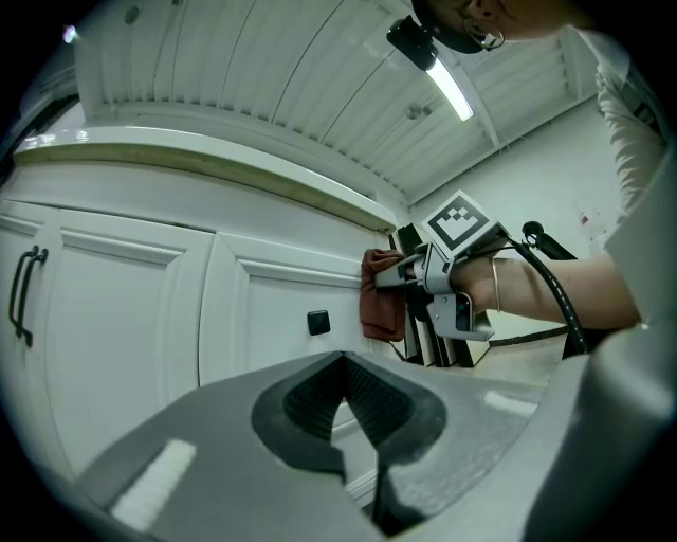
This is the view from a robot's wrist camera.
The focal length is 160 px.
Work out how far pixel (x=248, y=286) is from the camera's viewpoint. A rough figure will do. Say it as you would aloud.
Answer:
One hundred eighty-one millimetres.
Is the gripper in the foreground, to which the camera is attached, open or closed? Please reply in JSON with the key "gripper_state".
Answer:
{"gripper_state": "open"}
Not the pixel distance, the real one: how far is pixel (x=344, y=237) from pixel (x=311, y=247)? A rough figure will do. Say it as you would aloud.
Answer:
Seventy-nine millimetres.
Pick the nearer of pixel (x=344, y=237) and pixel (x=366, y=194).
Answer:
Pixel (x=344, y=237).
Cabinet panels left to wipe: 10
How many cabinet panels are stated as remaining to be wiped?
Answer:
10 panels
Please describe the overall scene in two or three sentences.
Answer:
A wide-angle view shows white panelled cabinets with a dark handle beneath a white ceiling fitted with a bright tube light. On the right, a person extends an arm fitted with a gripper device bearing a black-and-white marker, which holds a reddish-brown cloth against the cabinet. The dark-tipped jaws of another gripper are visible in the foreground.
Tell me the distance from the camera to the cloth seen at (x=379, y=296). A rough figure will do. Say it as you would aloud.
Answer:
Two hundred fifty-four millimetres.
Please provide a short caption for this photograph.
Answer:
Wiping a white cabinet with a hand-held gripper
